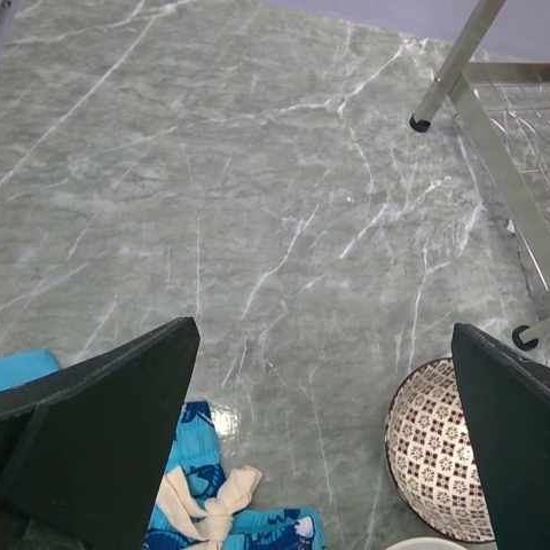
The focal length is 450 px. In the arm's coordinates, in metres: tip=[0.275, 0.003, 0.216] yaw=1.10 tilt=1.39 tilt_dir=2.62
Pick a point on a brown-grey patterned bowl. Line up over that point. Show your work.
Brown-grey patterned bowl: at (430, 458)
Where the gripper would land: (262, 433)
Offset right in the image ≈ 0.125 m
Offset up in the image ≈ -0.013 m
Image right, in the arm's axes = (cos(yaw), sin(yaw)) = (cos(1.10), sin(1.10)) = (0.454, 0.891)
Image up, in the arm's axes = (-sin(yaw), cos(yaw)) = (-0.891, 0.454)
Move = offset right × image right + offset up × image up = 0.125 × (0.454, 0.891) + (-0.013) × (-0.891, 0.454) = (0.068, 0.105) m
New position = tip + move = (0.275, 0.003) + (0.068, 0.105) = (0.343, 0.108) m
Distance to move = √(0.068² + 0.105²) = 0.125 m
Lined up already (within 0.02 m)? 0.125 ≥ 0.02, so no
